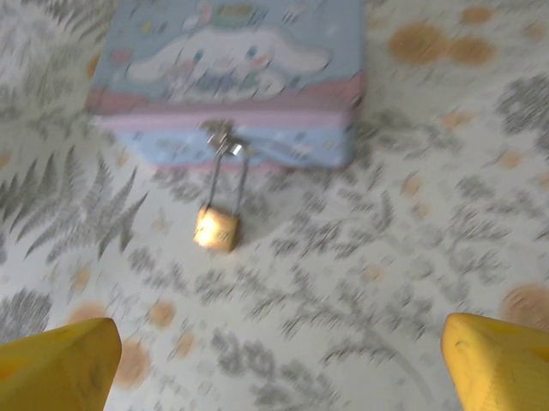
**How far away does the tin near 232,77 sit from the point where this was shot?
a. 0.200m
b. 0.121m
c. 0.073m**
a. 0.200m

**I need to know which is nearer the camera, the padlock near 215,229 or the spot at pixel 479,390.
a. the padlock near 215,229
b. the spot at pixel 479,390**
b. the spot at pixel 479,390

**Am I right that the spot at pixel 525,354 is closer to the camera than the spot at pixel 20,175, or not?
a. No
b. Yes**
b. Yes

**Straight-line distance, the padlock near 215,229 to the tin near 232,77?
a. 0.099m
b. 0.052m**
a. 0.099m

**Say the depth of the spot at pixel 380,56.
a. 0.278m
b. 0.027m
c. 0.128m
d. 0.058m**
a. 0.278m

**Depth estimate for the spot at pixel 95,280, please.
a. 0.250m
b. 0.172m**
a. 0.250m

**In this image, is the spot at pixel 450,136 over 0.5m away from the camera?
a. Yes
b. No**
b. No

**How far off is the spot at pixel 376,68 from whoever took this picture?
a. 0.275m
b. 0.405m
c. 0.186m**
a. 0.275m

